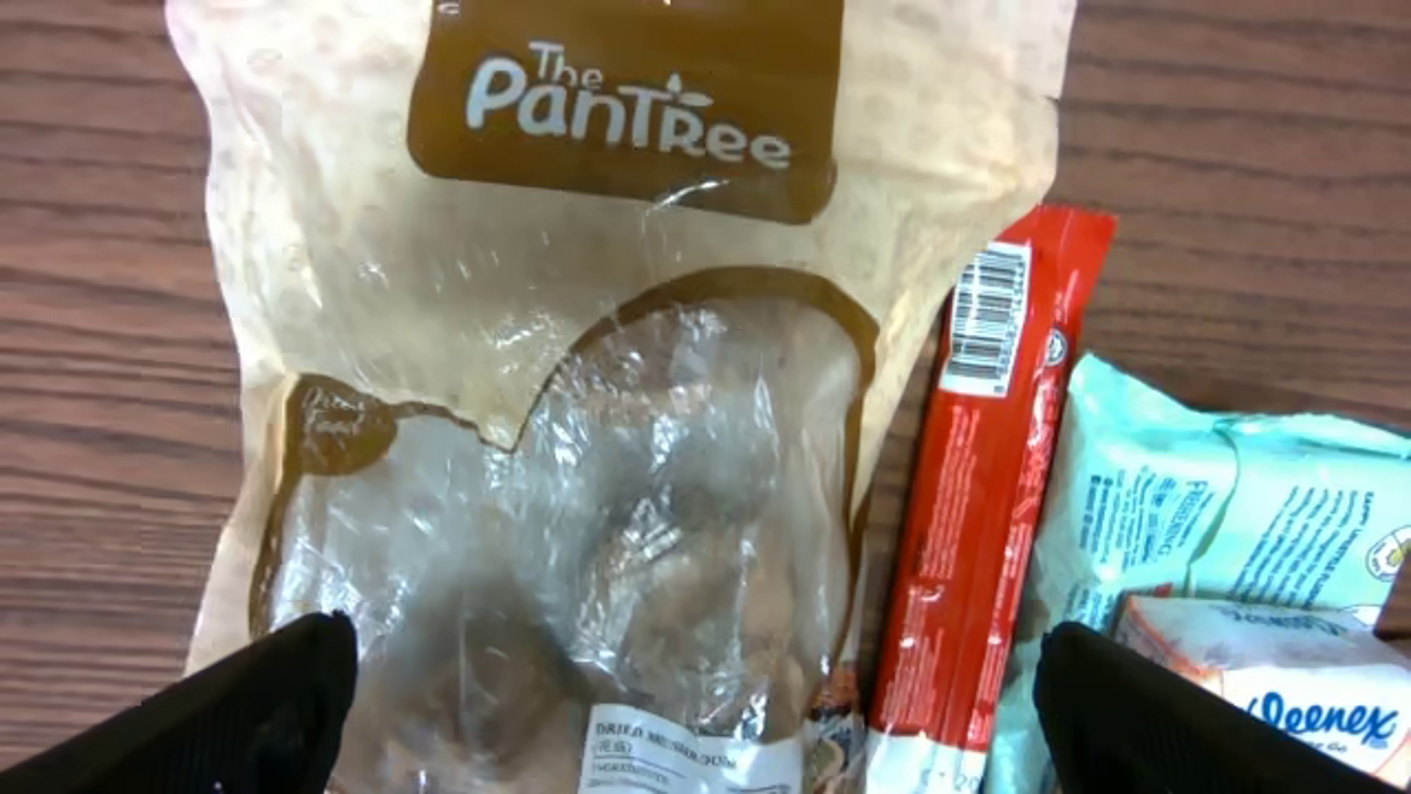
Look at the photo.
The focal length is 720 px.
The real-world distance between the barcode at [986, 305] and the red bar wrapper at [1026, 283] is approximately 10mm.
In camera coordinates, the barcode has a depth of 148mm.
The z-distance from the camera to the red bar wrapper is 148mm.
At full length, the barcode measures close to 31mm.
